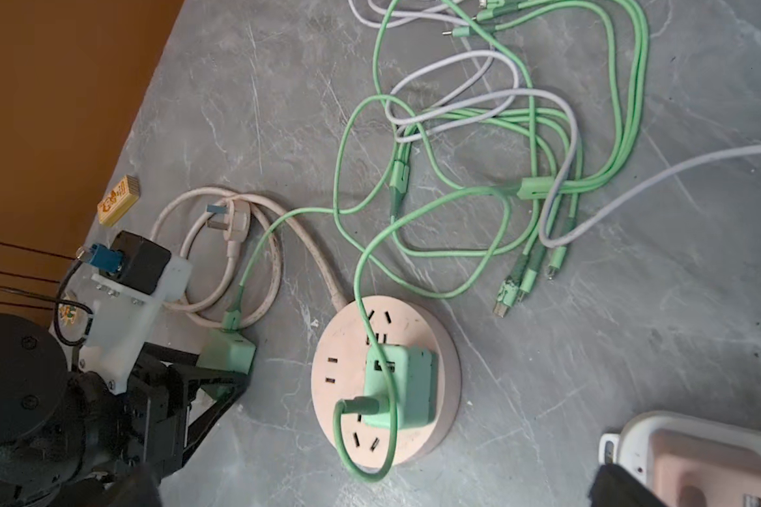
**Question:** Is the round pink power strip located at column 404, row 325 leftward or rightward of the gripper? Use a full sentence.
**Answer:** The round pink power strip located at column 404, row 325 is positioned to the gripper's right.

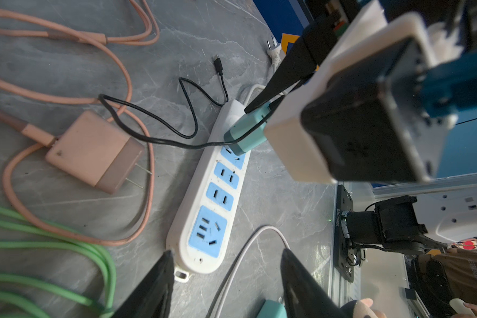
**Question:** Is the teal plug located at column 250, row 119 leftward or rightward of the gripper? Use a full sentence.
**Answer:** The teal plug located at column 250, row 119 is positioned to the gripper's right.

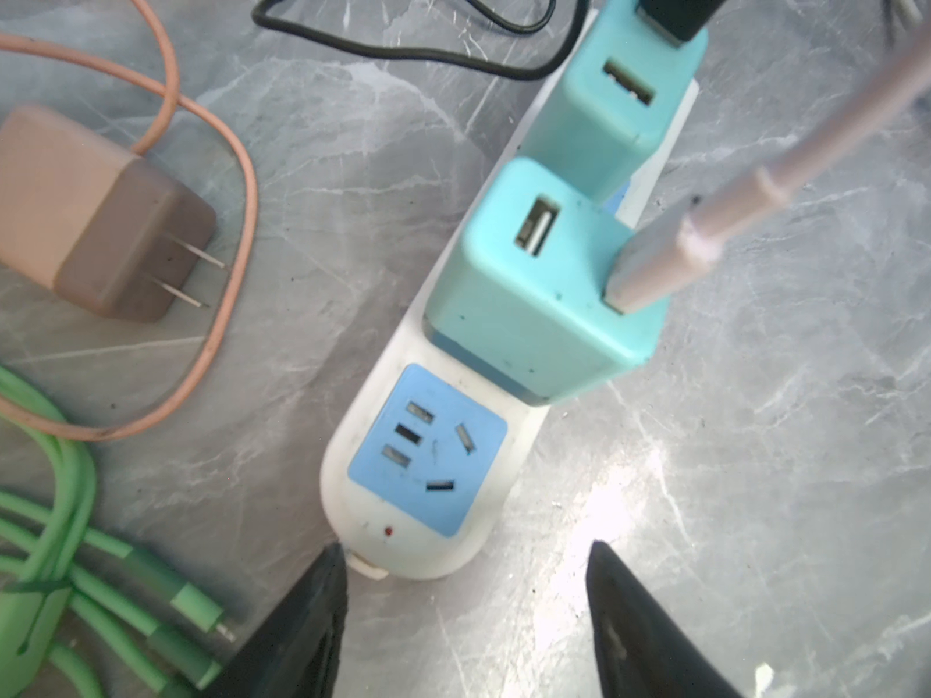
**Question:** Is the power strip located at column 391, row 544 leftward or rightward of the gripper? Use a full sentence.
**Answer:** The power strip located at column 391, row 544 is positioned to the gripper's left.

